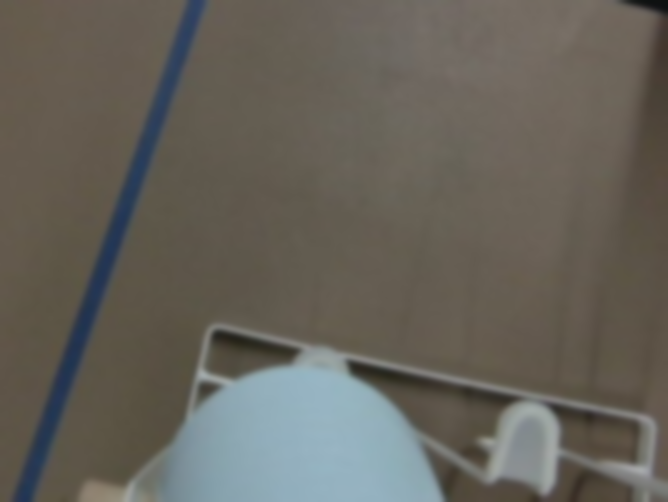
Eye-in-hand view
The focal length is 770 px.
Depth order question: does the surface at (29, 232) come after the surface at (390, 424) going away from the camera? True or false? true
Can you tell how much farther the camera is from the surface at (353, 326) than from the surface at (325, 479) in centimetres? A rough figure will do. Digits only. 27
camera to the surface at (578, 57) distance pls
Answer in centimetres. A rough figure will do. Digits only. 44
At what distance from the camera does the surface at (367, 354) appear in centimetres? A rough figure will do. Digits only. 41
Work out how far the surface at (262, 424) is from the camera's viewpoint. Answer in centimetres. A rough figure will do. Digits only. 16
